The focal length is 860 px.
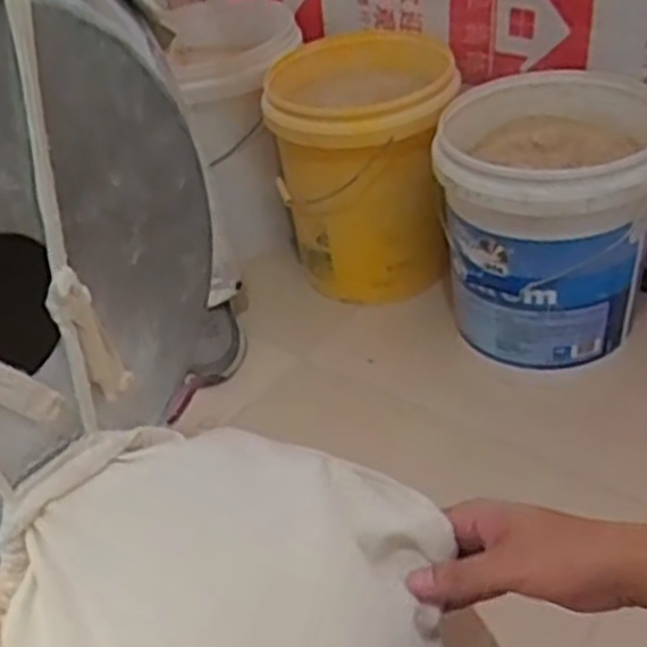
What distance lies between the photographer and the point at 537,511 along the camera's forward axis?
471 mm

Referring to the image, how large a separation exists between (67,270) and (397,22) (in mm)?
1269

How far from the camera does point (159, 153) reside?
1.534ft

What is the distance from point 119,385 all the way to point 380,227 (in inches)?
40.33

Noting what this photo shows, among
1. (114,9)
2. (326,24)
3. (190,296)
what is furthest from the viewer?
(326,24)

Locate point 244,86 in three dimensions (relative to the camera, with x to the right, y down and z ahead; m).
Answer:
(-0.136, -0.403, 1.500)

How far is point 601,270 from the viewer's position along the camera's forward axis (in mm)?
1190

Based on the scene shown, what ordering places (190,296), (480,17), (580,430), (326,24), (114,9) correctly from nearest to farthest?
1. (114,9)
2. (190,296)
3. (580,430)
4. (480,17)
5. (326,24)

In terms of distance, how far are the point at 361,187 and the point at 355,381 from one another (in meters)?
0.312

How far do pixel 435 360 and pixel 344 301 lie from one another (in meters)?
0.250

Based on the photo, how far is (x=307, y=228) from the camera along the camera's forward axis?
1.489 m

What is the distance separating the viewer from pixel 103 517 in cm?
44.5

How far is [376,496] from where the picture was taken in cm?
48.5

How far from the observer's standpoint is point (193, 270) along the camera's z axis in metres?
0.513

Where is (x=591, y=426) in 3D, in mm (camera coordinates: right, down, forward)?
(380, 147, 1232)

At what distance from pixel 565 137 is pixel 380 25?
45.4 cm

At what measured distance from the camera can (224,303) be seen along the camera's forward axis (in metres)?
1.518

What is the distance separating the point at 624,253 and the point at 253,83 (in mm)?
682

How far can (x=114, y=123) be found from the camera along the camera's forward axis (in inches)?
17.02

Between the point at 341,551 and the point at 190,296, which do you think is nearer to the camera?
the point at 341,551

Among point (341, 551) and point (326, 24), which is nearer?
point (341, 551)

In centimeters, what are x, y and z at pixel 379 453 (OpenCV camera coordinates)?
(8.2, 19.1, 125.9)

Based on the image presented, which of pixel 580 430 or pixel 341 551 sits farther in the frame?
pixel 580 430
